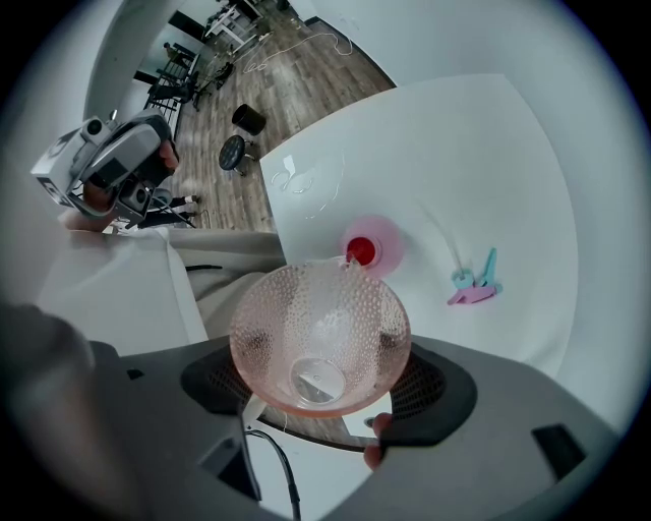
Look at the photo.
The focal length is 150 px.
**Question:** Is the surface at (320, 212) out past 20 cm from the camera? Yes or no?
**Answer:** Yes

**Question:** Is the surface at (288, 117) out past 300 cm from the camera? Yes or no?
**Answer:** No

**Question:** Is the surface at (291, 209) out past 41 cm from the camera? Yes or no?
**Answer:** No

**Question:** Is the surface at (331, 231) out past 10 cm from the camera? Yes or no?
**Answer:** Yes

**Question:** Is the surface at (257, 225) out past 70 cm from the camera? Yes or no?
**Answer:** Yes

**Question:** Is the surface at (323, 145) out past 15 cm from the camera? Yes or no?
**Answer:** Yes

